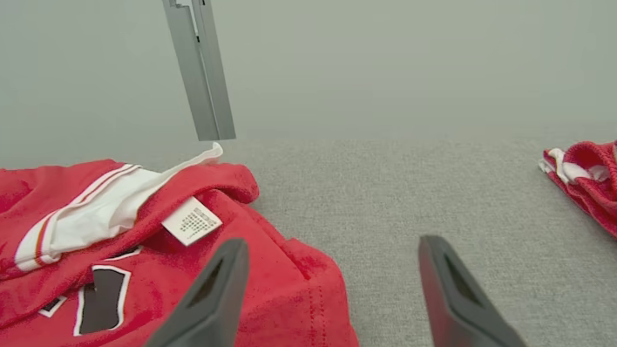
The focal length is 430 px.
- Depth-wise, the spot at pixel [171, 132] or the spot at pixel [227, 289]: which comes first?
- The spot at pixel [227, 289].
- Depth-wise, the spot at pixel [416, 193] or the spot at pixel [201, 20]: which comes first?
- The spot at pixel [416, 193].
- Depth-wise, the spot at pixel [531, 98] or the spot at pixel [118, 241]: which comes first?
- The spot at pixel [118, 241].
- I want to know how far the spot at pixel [274, 44] is from the camera.
- 0.733 meters.
